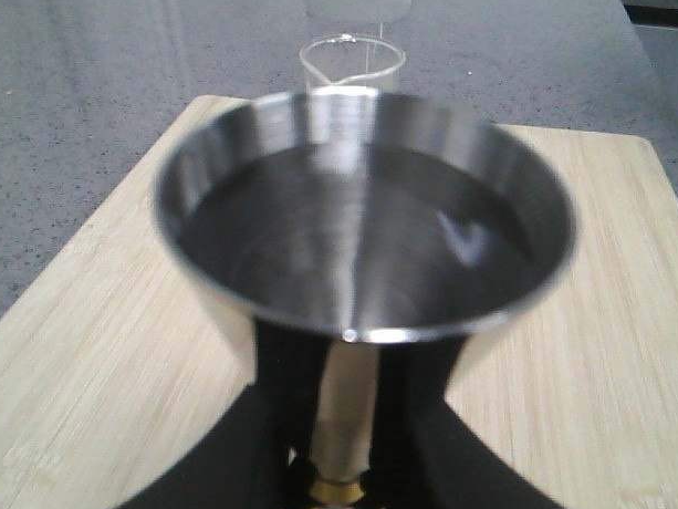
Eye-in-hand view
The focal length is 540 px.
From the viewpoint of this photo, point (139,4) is 0.53 m away.
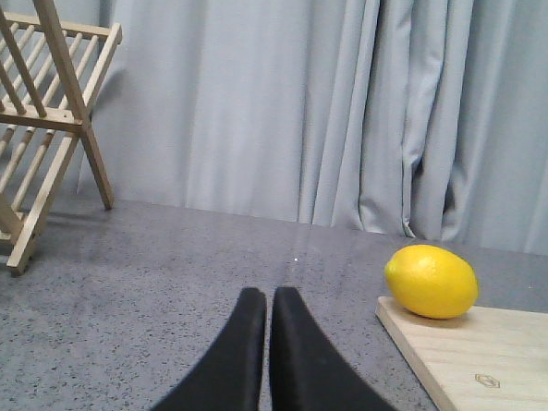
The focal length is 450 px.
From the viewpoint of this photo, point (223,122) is 0.76 m away.
